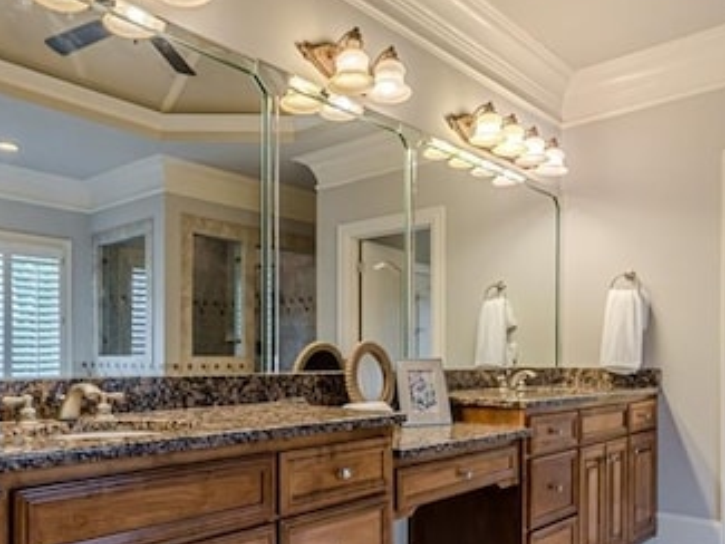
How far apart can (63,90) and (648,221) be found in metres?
3.13

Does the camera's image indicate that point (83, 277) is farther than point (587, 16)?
No

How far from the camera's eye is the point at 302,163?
2403 mm

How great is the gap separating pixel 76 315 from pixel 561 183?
10.4 feet

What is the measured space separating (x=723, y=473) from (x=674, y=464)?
23cm

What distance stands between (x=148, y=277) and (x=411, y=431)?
3.51ft

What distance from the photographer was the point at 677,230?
3.65 m

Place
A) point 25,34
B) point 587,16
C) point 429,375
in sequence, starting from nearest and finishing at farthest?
point 25,34, point 429,375, point 587,16

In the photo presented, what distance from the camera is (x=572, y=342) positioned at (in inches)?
154

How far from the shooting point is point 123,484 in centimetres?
116

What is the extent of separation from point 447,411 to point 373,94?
132cm

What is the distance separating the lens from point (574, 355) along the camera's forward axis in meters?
3.88

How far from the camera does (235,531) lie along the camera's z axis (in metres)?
1.35

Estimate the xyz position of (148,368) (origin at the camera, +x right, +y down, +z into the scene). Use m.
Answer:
(-0.65, 0.30, 1.86)

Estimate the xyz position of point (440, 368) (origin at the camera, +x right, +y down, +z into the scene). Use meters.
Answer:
(0.31, 0.41, 2.63)

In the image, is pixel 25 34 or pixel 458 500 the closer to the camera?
pixel 25 34

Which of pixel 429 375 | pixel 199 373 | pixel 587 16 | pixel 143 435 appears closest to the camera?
pixel 143 435

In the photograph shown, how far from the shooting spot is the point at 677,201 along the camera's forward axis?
3672 mm

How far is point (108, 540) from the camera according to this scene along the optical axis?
1124 mm

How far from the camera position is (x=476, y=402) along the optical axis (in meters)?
2.60

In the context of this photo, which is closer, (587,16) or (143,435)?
(143,435)

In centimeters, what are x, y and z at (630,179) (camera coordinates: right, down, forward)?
(150, -50, 384)

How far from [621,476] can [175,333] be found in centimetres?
233
